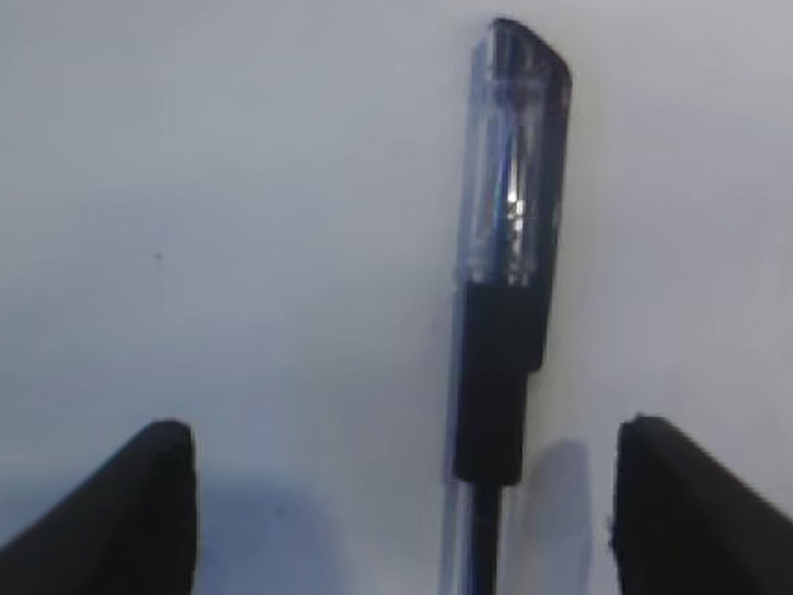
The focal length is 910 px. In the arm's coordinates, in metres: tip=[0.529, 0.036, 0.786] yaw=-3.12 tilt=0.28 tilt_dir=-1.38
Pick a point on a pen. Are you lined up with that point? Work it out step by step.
Pen: at (497, 386)
Spot straight below the gripper: (410, 439)
Gap right in the picture ≈ 0.013 m
Gap up in the picture ≈ 0.010 m
Picture right, in the arm's axes = (cos(yaw), sin(yaw)) = (cos(-3.12), sin(-3.12)) = (-1.000, -0.022)
Picture up, in the arm's axes = (-sin(yaw), cos(yaw)) = (0.022, -1.000)
Move = gap right × picture right + gap up × picture up = 0.013 × (-1.000, -0.022) + 0.010 × (0.022, -1.000) = (-0.013, -0.010) m
Goal = tip + move = (0.529, 0.036) + (-0.013, -0.010) = (0.516, 0.026) m
Length of the move = √((-0.013)² + (-0.010)²) = 0.016 m
Lined up (within 0.02 m)? 0.016 < 0.02, so yes
